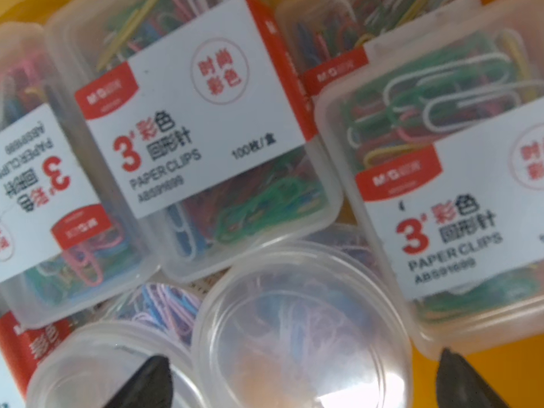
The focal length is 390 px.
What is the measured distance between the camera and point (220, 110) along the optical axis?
0.088m

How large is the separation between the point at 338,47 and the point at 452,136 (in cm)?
4.3

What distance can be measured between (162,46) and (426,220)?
6.9cm

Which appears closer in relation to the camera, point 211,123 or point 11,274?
point 211,123

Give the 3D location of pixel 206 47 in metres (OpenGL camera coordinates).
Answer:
(-0.014, 0.032, -0.084)

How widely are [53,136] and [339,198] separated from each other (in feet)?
0.236

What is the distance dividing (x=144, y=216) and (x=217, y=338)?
3.7 centimetres

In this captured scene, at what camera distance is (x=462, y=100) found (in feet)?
0.247

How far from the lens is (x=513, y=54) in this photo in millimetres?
71

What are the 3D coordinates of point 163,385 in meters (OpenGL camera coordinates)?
(-0.025, -0.040, -0.099)

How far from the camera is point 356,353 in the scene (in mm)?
100

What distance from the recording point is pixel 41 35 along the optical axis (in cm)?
9.6

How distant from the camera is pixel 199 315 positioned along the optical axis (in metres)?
0.113

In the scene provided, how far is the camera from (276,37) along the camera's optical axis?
0.085 metres

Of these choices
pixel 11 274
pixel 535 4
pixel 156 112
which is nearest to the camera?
pixel 535 4

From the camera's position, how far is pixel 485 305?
89mm

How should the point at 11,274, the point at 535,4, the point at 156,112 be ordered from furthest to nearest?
the point at 11,274 → the point at 156,112 → the point at 535,4

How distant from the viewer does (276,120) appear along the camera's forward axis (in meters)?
0.087

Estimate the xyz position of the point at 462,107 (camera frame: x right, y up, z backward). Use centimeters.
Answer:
(4.0, 1.9, -7.6)

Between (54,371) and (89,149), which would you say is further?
(54,371)

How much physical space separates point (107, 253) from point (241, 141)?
0.050 m

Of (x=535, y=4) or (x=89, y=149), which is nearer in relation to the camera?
(x=535, y=4)
